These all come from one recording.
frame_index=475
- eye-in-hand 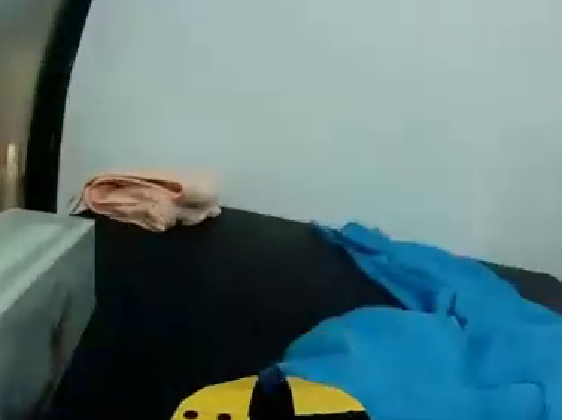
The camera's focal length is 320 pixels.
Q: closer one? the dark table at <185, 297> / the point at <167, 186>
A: dark table at <185, 297>
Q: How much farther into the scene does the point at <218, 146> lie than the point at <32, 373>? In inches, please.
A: 19.7
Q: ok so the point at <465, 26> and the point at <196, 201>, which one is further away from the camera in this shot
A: point at <465, 26>
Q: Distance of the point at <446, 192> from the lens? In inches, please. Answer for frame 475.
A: 24.9
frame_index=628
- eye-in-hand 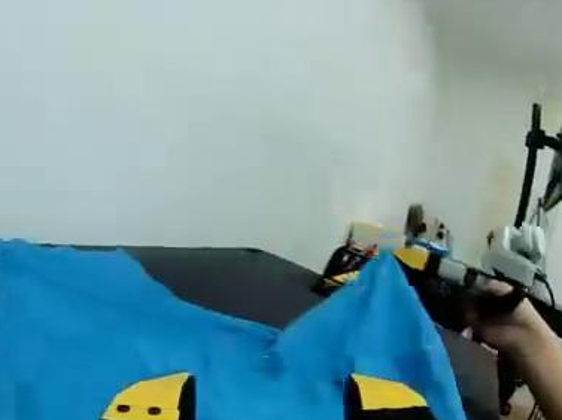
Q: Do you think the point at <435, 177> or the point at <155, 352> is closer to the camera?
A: point at <155, 352>
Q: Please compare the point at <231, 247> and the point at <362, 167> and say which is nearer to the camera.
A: point at <231, 247>
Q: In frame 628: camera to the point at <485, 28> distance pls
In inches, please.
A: 66.2
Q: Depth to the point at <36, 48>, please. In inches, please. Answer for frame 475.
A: 16.5
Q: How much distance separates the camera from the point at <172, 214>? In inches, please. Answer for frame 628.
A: 25.8
